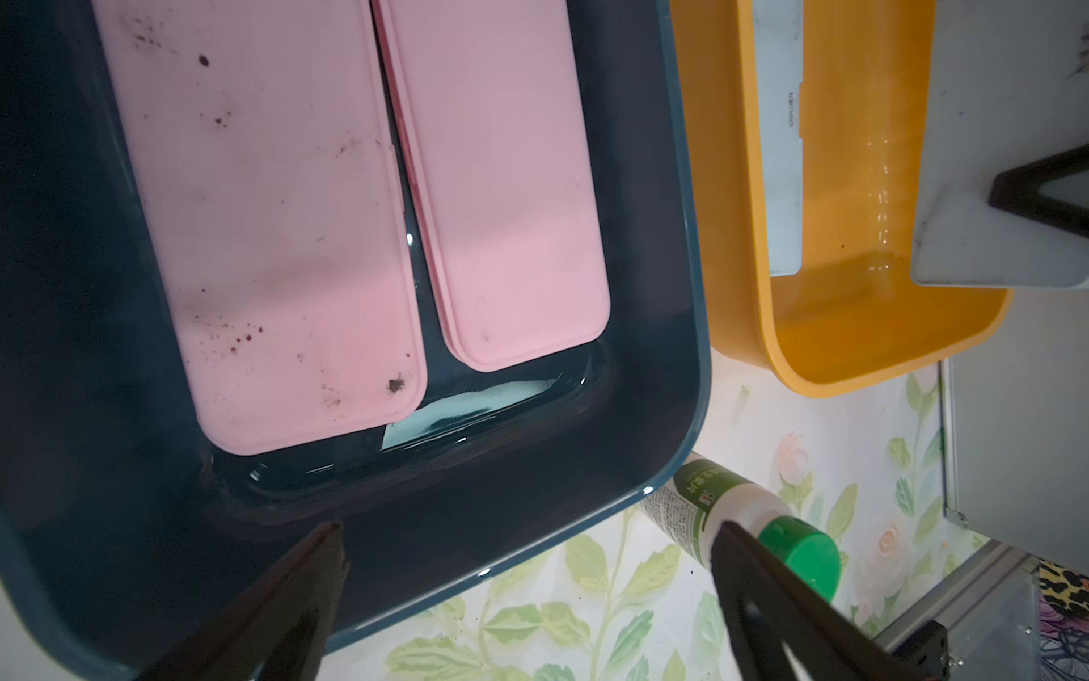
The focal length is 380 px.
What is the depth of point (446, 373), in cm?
20.9
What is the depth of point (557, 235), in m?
0.19
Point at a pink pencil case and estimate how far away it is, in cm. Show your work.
Position in the image: (478, 58)
Edges: (413, 188), (589, 159)
Size in pixels = sqrt((589 - 413)^2 + (188 - 159)^2) = 178 px
True size ≈ 8.9 cm
Distance = focal length * true size / size in pixels = 380 * 8.9 / 178 = 19.0 cm
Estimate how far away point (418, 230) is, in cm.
19.6
